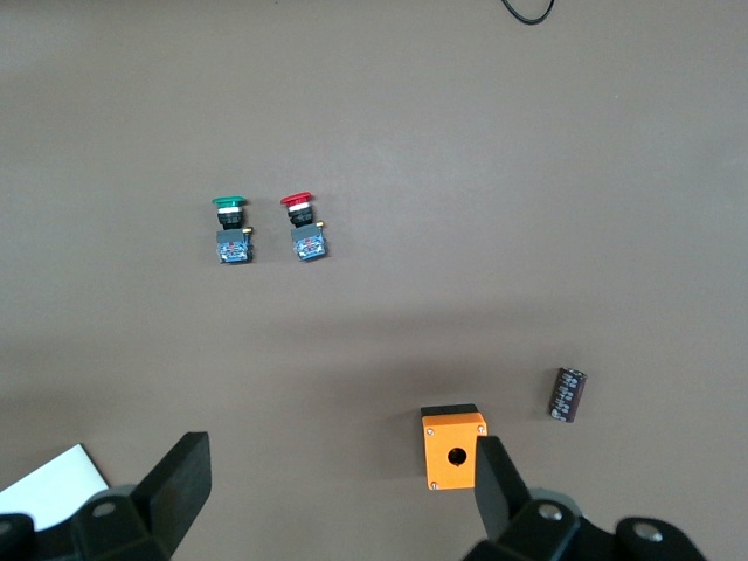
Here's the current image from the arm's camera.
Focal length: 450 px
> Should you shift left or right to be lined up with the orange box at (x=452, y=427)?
right
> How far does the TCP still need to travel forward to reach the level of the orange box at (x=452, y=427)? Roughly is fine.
around 34 cm
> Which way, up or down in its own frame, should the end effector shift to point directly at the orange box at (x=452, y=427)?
down
